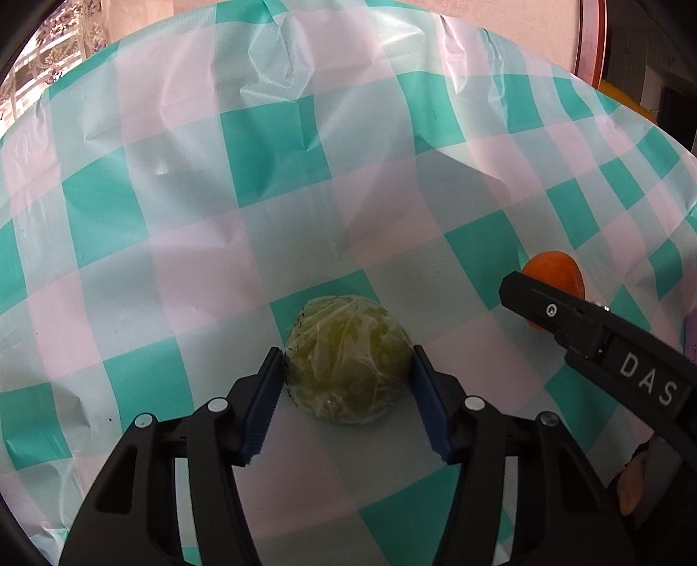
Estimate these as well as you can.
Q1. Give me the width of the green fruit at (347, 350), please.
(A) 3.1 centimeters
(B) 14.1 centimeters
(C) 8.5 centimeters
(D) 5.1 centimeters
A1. (D)

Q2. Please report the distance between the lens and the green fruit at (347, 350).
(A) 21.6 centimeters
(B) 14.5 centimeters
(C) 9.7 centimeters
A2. (C)

